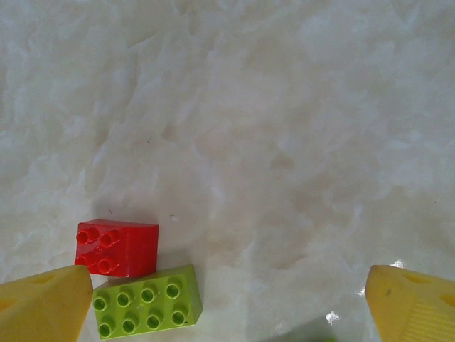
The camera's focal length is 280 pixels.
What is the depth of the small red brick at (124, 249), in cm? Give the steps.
Real size ~ 5.1 cm
Edge pixels: (76, 245), (157, 252)
Size in the image = sqrt((157 - 76)**2 + (252 - 245)**2) = 81 px
Distance = focal length * real size / size in the image = 280 * 5.1 / 81 = 17.6 cm
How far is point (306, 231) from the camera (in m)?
0.177
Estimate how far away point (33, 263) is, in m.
0.204
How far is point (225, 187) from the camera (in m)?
0.186
